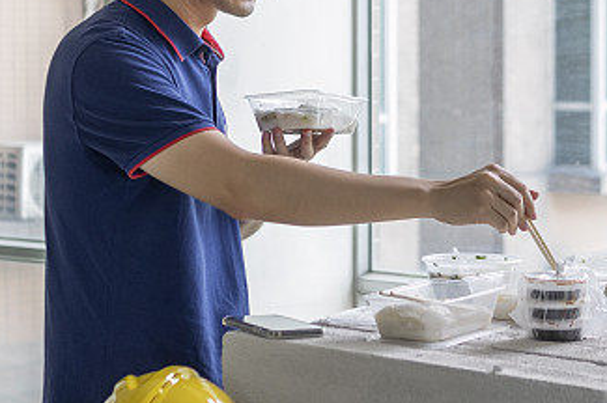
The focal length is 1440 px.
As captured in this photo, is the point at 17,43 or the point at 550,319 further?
the point at 17,43

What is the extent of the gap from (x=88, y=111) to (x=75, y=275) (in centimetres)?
25

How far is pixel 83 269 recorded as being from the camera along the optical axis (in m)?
2.06

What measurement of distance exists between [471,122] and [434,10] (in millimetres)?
247

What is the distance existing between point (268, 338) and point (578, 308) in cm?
38

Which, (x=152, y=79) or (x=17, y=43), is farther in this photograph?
(x=17, y=43)

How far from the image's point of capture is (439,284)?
187 centimetres

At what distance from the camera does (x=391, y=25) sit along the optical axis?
9.87 ft

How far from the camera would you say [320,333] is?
1.77 meters

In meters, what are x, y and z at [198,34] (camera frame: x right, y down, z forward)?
(-0.16, -0.25, 2.19)

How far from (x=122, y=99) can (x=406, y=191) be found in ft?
1.35

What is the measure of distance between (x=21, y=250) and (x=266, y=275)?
0.67 metres

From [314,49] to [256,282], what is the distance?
0.49 metres

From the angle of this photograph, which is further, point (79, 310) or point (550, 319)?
point (79, 310)

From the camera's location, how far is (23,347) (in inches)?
132

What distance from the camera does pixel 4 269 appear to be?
11.0ft

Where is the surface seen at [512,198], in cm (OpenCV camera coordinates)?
(25, 0, 175)

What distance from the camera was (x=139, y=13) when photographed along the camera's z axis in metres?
2.14

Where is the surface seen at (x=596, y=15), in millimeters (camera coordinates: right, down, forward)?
(550, -347, 2654)

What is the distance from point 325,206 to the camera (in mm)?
1852

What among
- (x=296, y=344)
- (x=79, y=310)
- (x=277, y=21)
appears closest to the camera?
(x=296, y=344)

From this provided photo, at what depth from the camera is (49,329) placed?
2.13m

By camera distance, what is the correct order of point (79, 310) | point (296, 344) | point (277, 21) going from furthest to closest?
point (277, 21)
point (79, 310)
point (296, 344)
